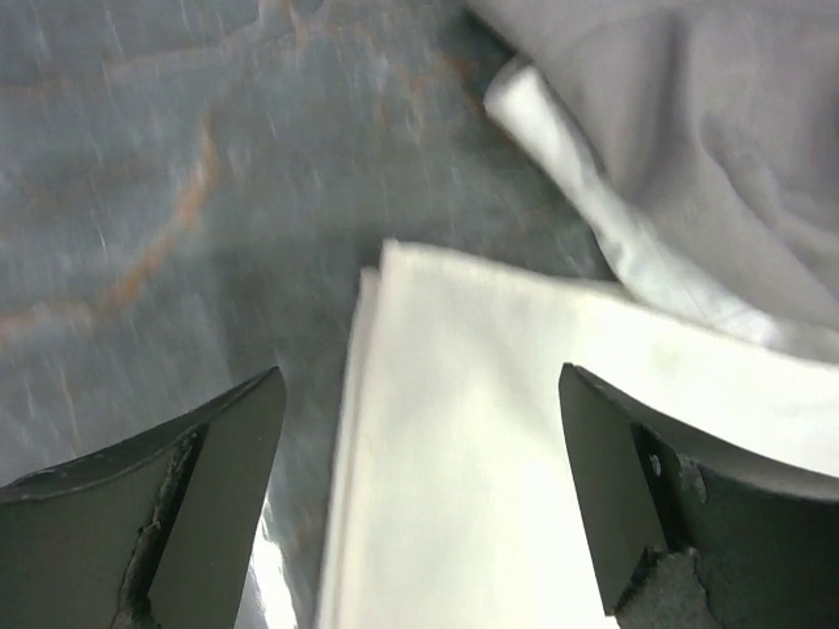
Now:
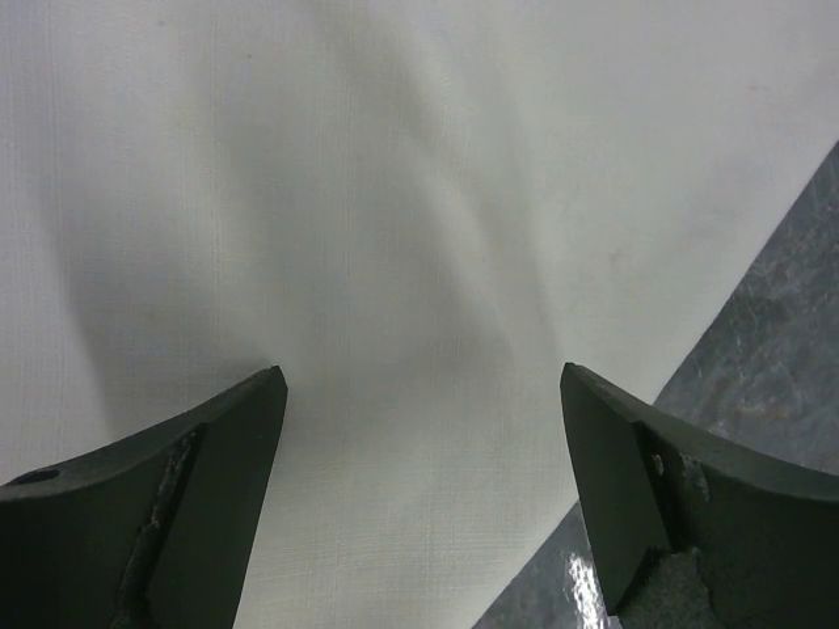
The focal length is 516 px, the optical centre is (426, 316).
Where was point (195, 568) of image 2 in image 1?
on the gripper
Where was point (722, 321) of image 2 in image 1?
out of view
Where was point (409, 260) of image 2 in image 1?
out of view
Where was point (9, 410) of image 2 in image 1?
out of view
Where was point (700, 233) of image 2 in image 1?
out of view
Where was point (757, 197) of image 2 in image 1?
out of view
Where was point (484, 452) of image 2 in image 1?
out of view
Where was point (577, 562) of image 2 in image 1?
out of view
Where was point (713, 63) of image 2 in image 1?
out of view
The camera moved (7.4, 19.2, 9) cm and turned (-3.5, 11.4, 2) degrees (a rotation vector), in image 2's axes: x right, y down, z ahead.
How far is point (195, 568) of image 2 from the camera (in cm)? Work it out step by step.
Same point in image 1: it moves with the camera, so can't triangulate
Estimated depth ≈ 9.3 cm
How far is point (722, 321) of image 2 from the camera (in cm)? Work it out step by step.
Same point in image 1: out of view, so can't triangulate
Estimated depth ≈ 22.8 cm
